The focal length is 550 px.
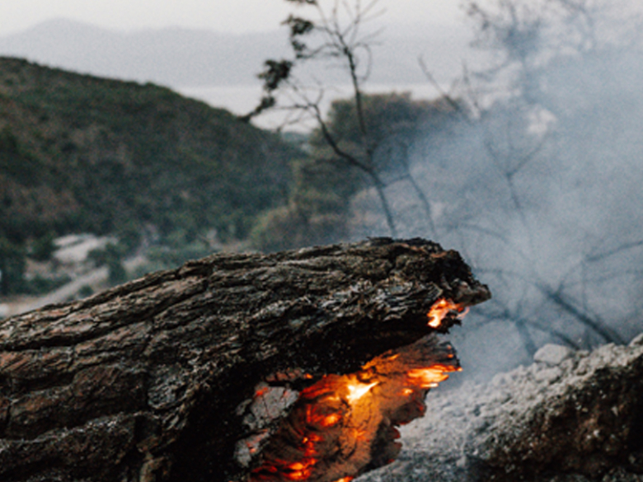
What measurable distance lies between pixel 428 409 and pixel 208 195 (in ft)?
71.8

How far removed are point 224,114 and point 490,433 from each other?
30278mm

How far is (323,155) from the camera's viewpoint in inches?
617

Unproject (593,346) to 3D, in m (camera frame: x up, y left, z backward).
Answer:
(-1.01, -2.60, -5.67)

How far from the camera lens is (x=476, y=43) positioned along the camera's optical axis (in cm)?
889

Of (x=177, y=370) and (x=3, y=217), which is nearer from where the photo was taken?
(x=177, y=370)

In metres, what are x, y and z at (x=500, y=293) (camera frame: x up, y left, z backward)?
(-0.58, -1.98, -6.49)

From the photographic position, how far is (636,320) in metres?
6.66

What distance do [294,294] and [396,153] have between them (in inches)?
391

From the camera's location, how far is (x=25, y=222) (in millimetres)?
19907

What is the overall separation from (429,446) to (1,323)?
278 cm

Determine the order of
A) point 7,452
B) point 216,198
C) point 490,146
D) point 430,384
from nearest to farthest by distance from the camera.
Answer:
point 7,452 → point 430,384 → point 490,146 → point 216,198

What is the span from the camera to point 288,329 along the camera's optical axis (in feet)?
7.83

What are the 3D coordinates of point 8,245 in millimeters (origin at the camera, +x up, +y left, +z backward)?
(-117, 10372, -17360)

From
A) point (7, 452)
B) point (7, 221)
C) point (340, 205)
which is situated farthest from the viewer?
point (7, 221)

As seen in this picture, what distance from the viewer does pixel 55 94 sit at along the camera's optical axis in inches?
1076

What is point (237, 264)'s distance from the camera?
8.79 feet

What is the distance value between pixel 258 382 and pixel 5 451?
1.02 m

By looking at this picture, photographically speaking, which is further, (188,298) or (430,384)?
(430,384)

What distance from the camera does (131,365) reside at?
88.8 inches

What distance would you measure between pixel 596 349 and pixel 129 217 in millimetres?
20958

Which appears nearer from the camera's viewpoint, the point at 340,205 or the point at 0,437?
the point at 0,437

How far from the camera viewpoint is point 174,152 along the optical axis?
2752cm
